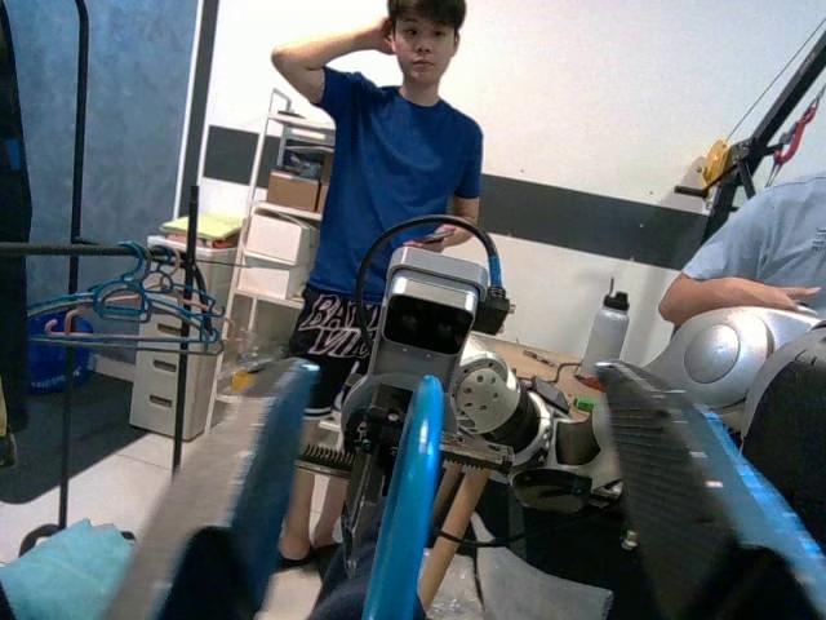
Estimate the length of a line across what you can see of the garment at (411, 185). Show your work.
Physical size ≈ 36.1 cm
Edge pixels: (330, 181), (477, 189)
Apparent size = √((477 − 330)² + (189 − 181)²) = 147 px
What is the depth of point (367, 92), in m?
1.15
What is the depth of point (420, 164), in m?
1.17
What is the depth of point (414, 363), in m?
0.28
